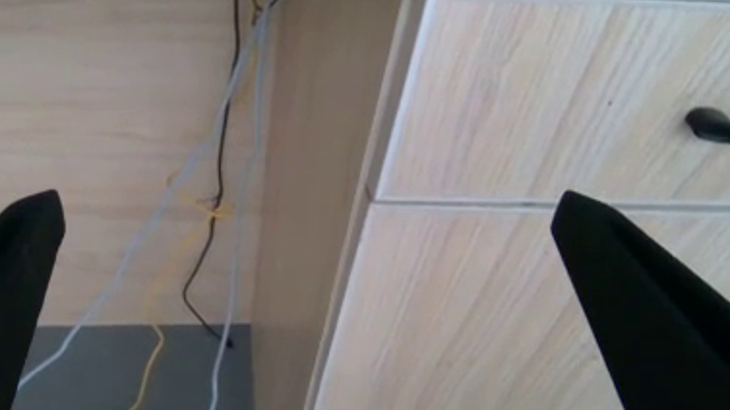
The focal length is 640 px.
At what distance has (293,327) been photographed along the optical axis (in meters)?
0.626

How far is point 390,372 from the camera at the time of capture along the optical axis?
509mm

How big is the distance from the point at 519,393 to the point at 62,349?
89.8 cm

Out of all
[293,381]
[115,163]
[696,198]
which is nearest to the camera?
[696,198]

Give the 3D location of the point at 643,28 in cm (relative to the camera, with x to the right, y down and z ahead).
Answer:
(13.8, -8.8, 34.5)

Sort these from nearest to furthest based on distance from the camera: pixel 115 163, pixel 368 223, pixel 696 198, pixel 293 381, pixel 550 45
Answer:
1. pixel 550 45
2. pixel 368 223
3. pixel 696 198
4. pixel 293 381
5. pixel 115 163

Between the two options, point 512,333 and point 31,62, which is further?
point 31,62

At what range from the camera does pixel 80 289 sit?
109.0cm

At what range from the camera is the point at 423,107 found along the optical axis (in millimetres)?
359

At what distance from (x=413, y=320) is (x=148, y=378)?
0.814 m

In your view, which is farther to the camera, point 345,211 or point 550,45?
point 345,211

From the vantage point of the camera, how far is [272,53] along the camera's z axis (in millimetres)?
803

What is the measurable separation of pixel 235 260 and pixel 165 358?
255 mm

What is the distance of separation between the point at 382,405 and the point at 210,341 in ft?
2.377

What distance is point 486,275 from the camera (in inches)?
17.82

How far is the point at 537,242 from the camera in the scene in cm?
44.2

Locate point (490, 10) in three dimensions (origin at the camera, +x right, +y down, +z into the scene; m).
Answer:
(0.059, -0.094, 0.322)

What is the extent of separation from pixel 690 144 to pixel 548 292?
0.135 metres

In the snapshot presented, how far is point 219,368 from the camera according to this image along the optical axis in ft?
3.783

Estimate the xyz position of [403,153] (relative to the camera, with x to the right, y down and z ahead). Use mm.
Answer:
(21, -29, 381)

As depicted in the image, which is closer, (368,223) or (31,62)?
(368,223)

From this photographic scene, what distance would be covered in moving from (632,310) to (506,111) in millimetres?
271

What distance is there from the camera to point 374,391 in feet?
1.727
